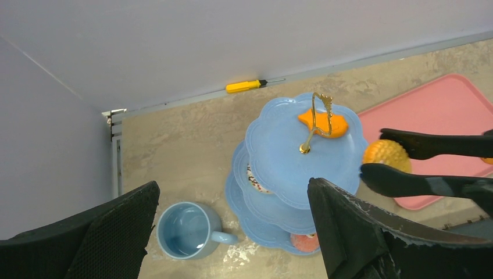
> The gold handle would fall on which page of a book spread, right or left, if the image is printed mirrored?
left
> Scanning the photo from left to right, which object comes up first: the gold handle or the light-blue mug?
the light-blue mug
